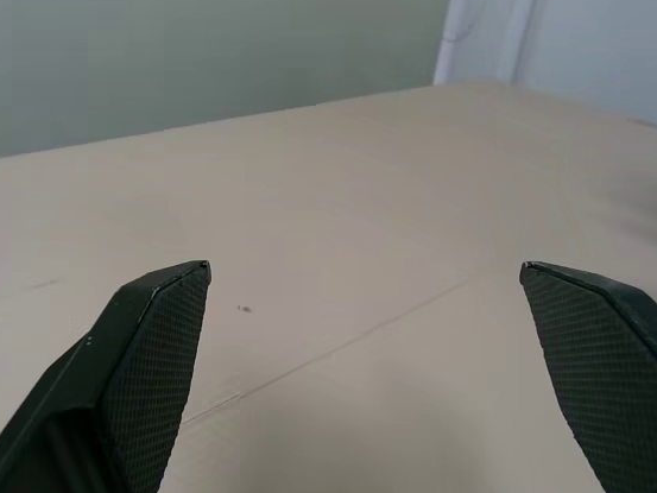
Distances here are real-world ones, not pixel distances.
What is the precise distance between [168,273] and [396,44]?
91.2 cm

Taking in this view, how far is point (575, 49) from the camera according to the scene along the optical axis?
88.3 centimetres

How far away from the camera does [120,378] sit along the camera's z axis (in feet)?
0.201

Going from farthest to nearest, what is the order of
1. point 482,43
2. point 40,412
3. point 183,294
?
1. point 482,43
2. point 183,294
3. point 40,412

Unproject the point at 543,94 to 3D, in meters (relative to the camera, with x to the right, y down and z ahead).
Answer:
(0.385, -0.273, 0.842)

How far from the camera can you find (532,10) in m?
0.916

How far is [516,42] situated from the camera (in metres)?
0.945

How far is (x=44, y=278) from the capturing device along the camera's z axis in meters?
0.300

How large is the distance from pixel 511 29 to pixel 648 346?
1.035 m

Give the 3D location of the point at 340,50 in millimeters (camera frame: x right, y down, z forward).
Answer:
(21, -352, 836)

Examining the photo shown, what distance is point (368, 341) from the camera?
273 millimetres

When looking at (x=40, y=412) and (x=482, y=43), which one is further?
(x=482, y=43)

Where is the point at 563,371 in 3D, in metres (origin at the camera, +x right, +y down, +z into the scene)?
(0.044, 0.023, 0.088)

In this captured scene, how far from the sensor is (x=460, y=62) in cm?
102.3

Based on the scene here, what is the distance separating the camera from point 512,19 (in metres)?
0.933

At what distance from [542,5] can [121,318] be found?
3.468 feet

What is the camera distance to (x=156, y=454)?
7.2cm

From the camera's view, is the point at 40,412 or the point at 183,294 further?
the point at 183,294

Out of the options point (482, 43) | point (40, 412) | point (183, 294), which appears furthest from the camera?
point (482, 43)

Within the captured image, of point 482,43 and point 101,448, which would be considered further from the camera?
point 482,43

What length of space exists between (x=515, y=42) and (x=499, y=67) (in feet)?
0.179

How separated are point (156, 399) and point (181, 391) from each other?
1.2 cm

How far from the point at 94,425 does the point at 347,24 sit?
0.874 m
